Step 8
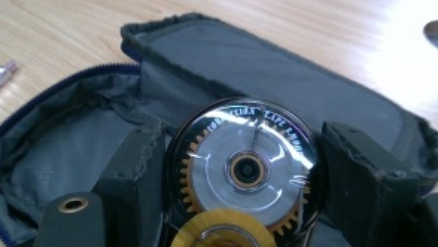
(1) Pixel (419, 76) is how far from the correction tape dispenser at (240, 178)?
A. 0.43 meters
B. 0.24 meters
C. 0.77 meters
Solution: B.
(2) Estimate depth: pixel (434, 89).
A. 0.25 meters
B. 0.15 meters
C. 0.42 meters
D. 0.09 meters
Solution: A.
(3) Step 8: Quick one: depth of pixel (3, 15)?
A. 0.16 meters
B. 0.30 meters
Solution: B.
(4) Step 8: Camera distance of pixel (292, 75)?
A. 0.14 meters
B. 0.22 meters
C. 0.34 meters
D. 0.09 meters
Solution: B.
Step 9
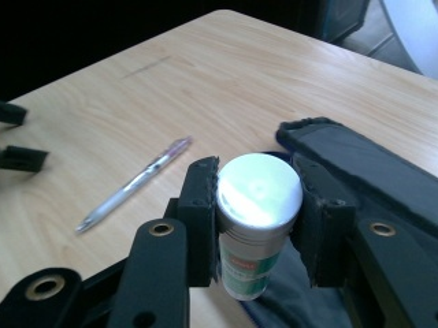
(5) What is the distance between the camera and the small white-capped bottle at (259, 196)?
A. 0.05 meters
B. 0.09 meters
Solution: B.
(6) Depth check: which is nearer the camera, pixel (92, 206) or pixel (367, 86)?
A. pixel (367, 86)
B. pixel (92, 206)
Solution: B.
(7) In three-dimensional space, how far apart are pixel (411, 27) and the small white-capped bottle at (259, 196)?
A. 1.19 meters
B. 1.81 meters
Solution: B.
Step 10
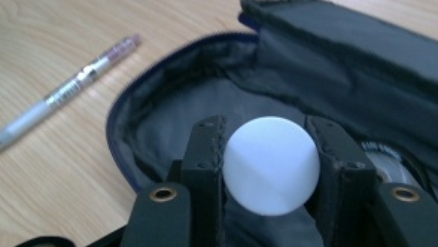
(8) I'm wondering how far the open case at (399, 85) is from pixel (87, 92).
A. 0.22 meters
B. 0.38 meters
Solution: A.
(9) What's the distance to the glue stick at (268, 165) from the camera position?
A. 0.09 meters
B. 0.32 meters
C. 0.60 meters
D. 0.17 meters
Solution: A.
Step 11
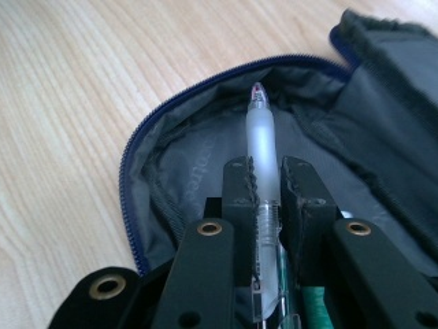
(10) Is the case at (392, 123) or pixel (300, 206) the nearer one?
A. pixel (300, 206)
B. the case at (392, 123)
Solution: A.
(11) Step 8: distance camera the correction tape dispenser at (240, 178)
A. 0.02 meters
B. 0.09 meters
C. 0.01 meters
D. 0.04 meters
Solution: B.
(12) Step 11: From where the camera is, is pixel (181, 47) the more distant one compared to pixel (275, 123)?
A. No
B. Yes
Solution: B.
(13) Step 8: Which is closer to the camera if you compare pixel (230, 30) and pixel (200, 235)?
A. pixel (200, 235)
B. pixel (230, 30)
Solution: A.
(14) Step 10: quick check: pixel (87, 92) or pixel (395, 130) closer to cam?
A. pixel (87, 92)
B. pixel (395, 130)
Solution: B.
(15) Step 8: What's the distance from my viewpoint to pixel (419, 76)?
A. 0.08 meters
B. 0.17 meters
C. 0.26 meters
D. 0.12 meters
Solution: C.
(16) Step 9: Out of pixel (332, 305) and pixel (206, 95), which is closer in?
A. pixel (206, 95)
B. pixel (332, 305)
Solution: B.
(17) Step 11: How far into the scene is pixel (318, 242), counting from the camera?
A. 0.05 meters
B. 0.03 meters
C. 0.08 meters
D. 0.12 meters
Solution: C.
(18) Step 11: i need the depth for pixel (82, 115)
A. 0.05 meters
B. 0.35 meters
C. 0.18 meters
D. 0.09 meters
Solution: C.
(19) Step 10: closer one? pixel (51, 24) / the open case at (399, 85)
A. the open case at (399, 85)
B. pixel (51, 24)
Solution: A.
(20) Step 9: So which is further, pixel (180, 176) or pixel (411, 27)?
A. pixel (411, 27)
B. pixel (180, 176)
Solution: A.
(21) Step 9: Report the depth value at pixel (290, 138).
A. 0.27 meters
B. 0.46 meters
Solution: A.
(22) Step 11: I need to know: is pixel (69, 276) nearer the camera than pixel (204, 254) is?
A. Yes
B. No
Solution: B.
